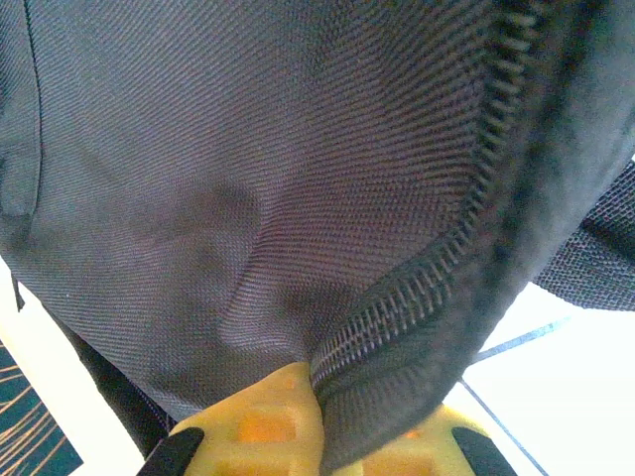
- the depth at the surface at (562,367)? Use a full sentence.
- Looking through the camera, the surface at (562,367) is about 14.1 cm away.
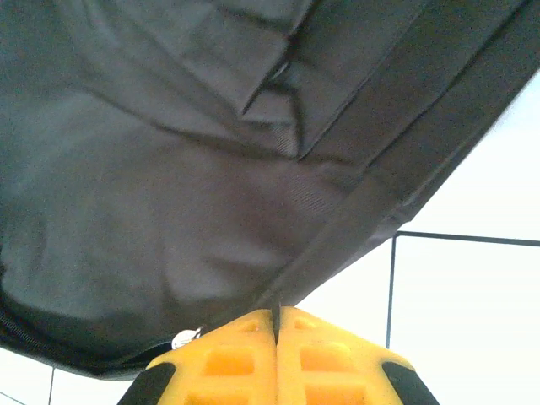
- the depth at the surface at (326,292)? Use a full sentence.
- Looking through the camera, the surface at (326,292) is about 21.2 cm away.
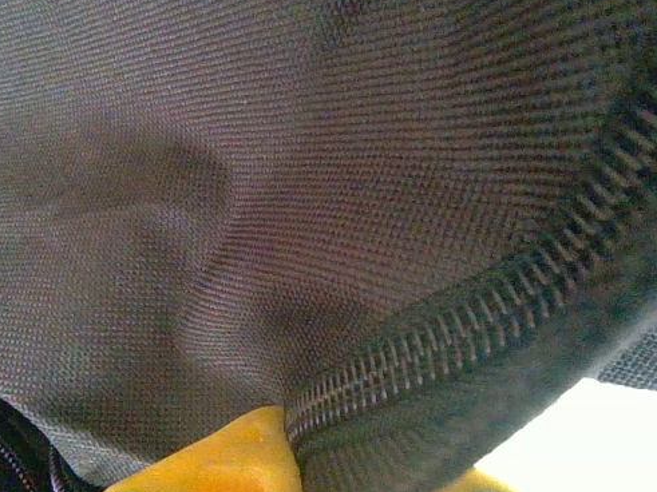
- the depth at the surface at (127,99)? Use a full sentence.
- Looking through the camera, the surface at (127,99) is about 12.0 cm away.
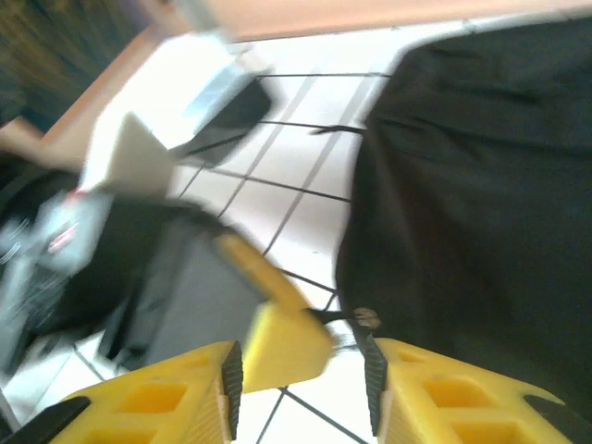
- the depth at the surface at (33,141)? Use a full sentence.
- Looking through the camera, the surface at (33,141) is about 59.8 cm away.
